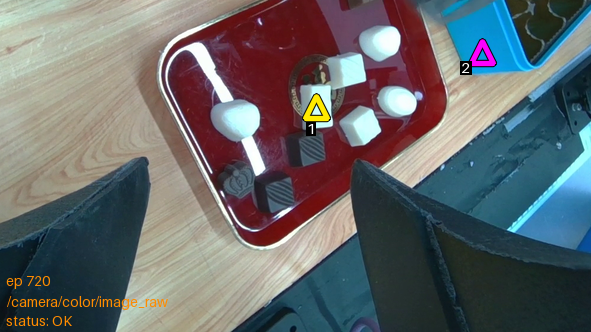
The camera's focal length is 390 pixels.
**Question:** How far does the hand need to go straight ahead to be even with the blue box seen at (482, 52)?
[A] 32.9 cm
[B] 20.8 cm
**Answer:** B

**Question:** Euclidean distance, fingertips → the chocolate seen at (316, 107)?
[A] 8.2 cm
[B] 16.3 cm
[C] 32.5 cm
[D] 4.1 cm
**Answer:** B

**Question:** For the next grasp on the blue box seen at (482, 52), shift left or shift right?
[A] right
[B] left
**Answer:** A

